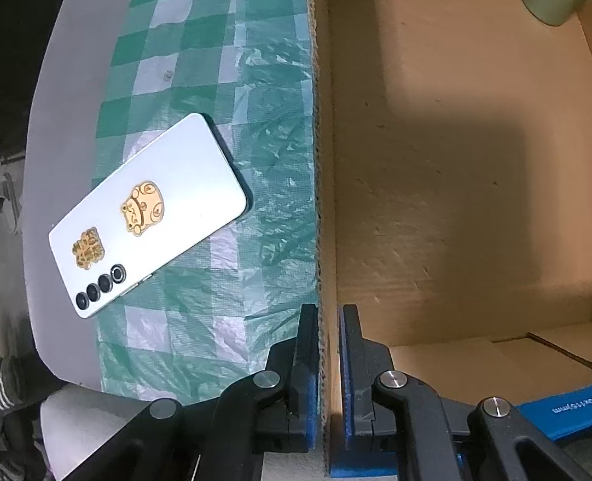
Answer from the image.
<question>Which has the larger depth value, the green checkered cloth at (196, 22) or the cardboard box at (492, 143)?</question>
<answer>The green checkered cloth.</answer>
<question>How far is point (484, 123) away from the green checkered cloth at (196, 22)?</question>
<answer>8 inches.</answer>
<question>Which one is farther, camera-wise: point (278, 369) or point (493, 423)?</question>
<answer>Point (278, 369).</answer>
